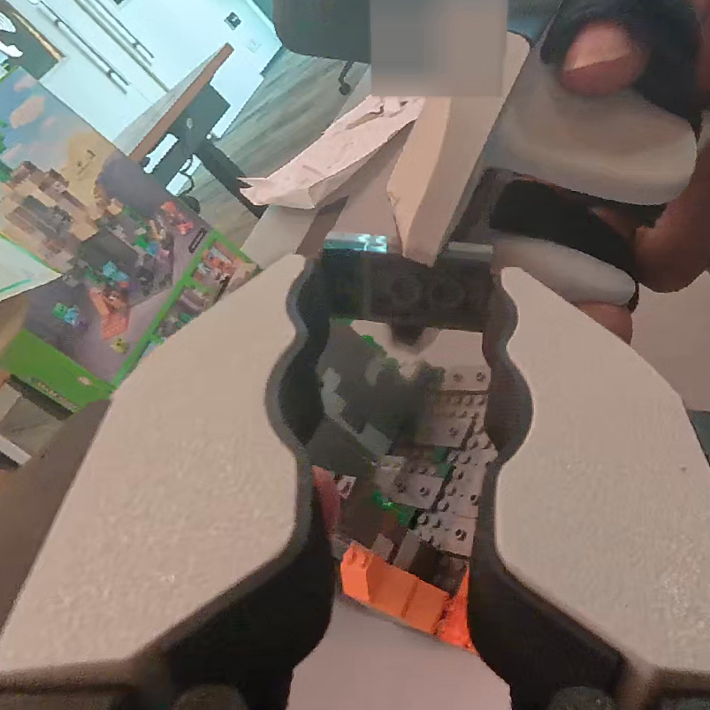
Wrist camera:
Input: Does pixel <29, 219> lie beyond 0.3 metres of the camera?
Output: yep
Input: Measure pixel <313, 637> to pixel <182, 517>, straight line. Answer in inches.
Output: 0.7
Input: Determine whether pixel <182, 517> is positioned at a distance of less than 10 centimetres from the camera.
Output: yep
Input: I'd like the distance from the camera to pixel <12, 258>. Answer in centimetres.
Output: 46.6
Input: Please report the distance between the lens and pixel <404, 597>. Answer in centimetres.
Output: 27.7
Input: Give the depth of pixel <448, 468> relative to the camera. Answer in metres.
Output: 0.327
